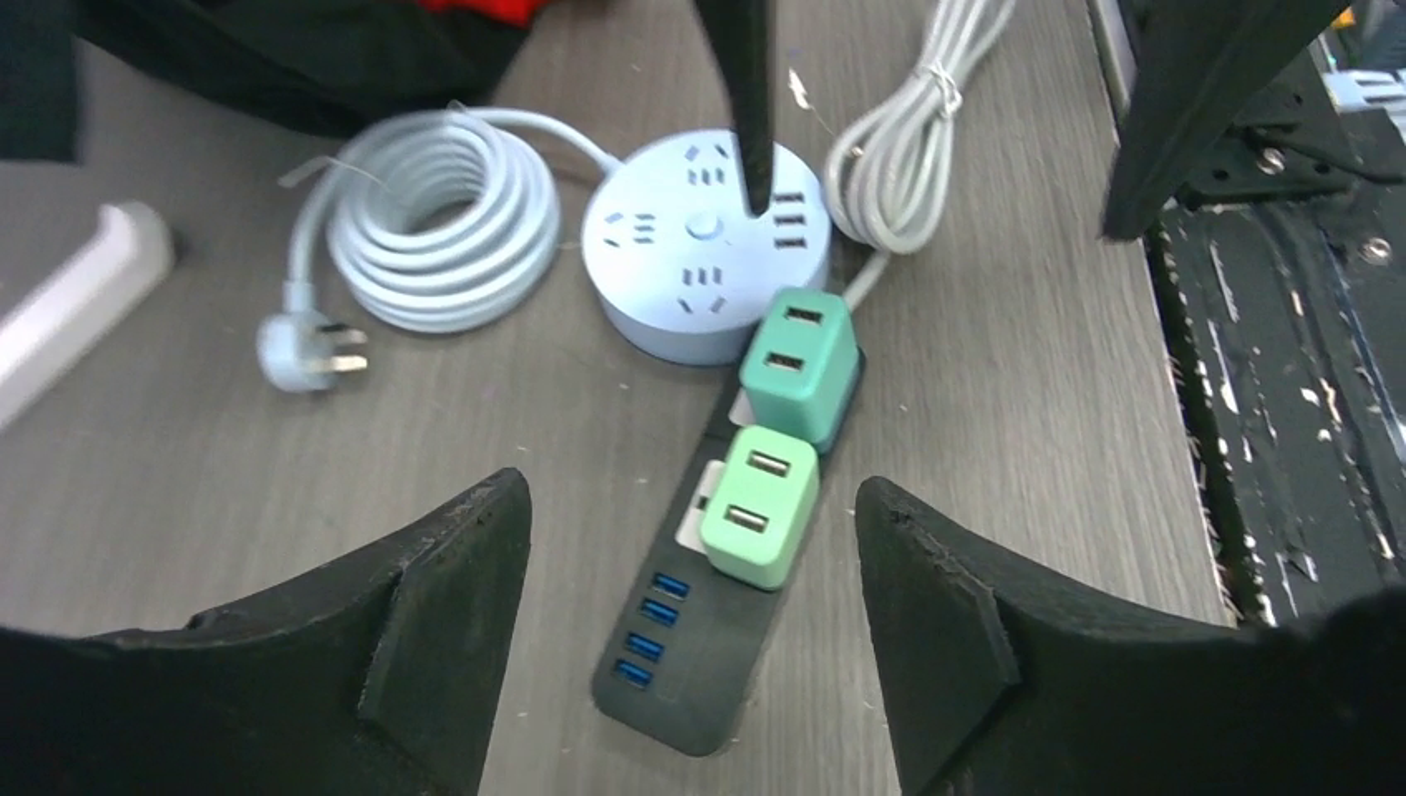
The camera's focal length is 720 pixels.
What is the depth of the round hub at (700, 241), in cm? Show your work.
Physical span ≈ 11.1 cm
Edges: (609, 318), (800, 158)
Apparent span = √((800 - 609)² + (318 - 158)²) = 249 px
Depth = focal length · physical span / apparent span = 720 · 11.1 / 249 = 32.1 cm
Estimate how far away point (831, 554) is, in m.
0.28
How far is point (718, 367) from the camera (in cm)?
31.4
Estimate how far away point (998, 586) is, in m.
0.09
